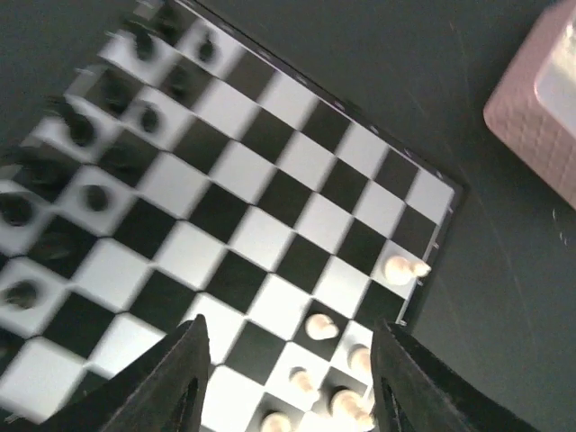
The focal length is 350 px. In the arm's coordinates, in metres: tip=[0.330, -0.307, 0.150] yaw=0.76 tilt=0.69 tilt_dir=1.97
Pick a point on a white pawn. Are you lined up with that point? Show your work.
White pawn: at (320, 328)
Where the gripper would land if lowered vertically: (234, 310)
Gap right in the image ≈ 0.055 m
Gap up in the image ≈ -0.012 m
Image right, in the arm's axes = (cos(yaw), sin(yaw)) = (cos(0.76), sin(0.76)) = (0.725, 0.689)
Image up, in the arm's axes = (-sin(yaw), cos(yaw)) = (-0.689, 0.725)
Move = gap right × image right + gap up × image up = 0.055 × (0.725, 0.689) + (-0.012) × (-0.689, 0.725) = (0.048, 0.029) m
Target = tip + move = (0.330, -0.307) + (0.048, 0.029) = (0.378, -0.278) m
Distance to move = √(0.048² + 0.029²) = 0.056 m
Lined up (within 0.02 m)? 0.056 ≥ 0.02, so no
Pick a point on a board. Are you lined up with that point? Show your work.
Board: at (250, 207)
Where the gripper would land if lowered vertically: (234, 310)
Gap right in the image ≈ 0.007 m
Gap up in the image ≈ 0.064 m
Image right, in the arm's axes = (cos(yaw), sin(yaw)) = (cos(0.76), sin(0.76)) = (0.725, 0.689)
Image up, in the arm's axes = (-sin(yaw), cos(yaw)) = (-0.689, 0.725)
Move = gap right × image right + gap up × image up = 0.007 × (0.725, 0.689) + 0.064 × (-0.689, 0.725) = (-0.039, 0.051) m
Target = tip + move = (0.330, -0.307) + (-0.039, 0.051) = (0.291, -0.256) m
Distance to move = √((-0.039)² + 0.051²) = 0.064 m
Lined up (within 0.02 m)? 0.064 ≥ 0.02, so no
